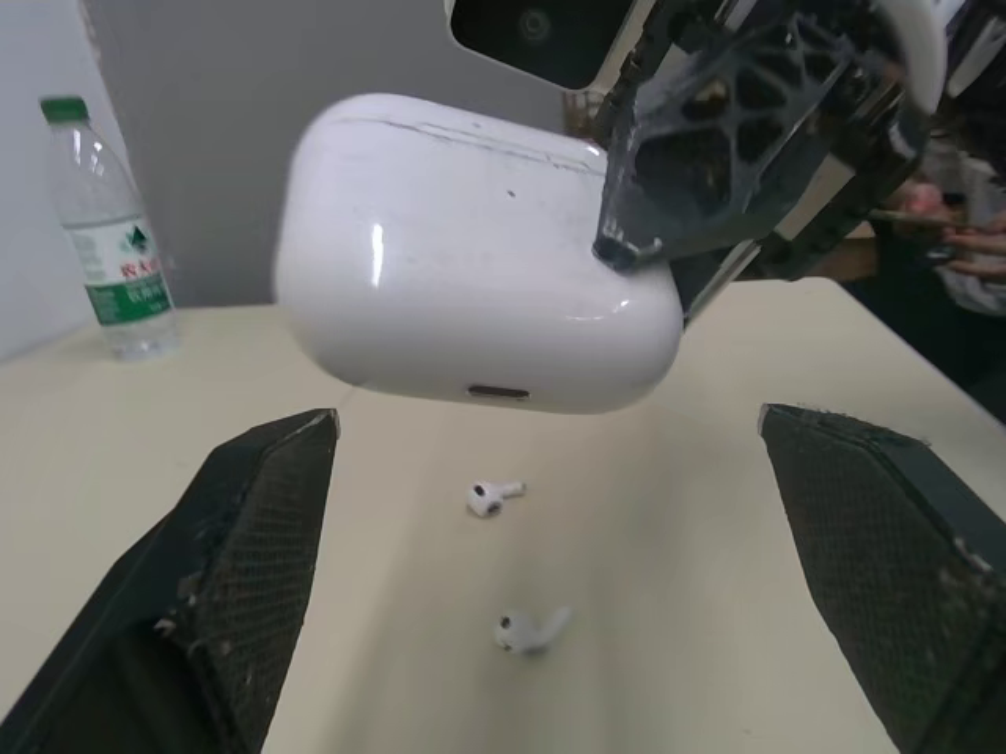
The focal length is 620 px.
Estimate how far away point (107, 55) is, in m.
0.722
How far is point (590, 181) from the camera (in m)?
0.100
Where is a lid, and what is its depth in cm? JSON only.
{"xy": [57, 109], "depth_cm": 53.2}
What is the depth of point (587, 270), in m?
0.091
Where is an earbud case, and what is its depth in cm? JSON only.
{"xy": [442, 275], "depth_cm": 8.3}
